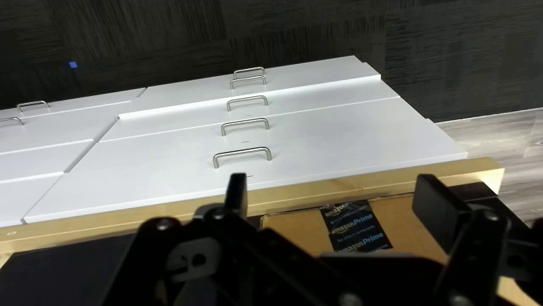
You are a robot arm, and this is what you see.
What's the depth to the point at (362, 200)? In meters, please.
roughly 0.444 metres
If you measured from the camera, how much farther would the point at (444, 110) be than the point at (36, 276)? In meters, please.
roughly 1.014 metres
Not the pixel distance, the real one: how far is the point at (224, 103) from the point at (362, 200)? In meters, please.
roughly 0.585 metres
Where along the depth axis is the point at (315, 32), counting from the camera? In meters, please.
roughly 1.236 metres
Is the point at (112, 83) nearer the camera than the point at (68, 243), or is it the reverse?
the point at (68, 243)
Depth of the point at (224, 103) from the viewer? In meters, please.
roughly 0.915 metres
how far is it the point at (68, 243) to the point at (112, 83)
In meters, please.
roughly 0.965 metres
